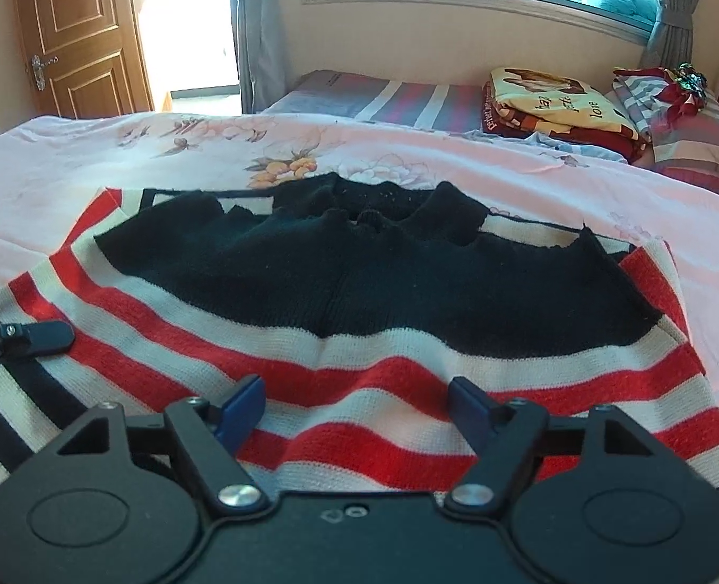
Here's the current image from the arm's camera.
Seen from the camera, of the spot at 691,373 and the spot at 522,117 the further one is the spot at 522,117.
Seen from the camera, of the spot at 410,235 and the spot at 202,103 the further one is the spot at 202,103.
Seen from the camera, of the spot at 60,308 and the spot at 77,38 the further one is the spot at 77,38.
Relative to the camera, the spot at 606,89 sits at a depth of 132.4 centimeters.
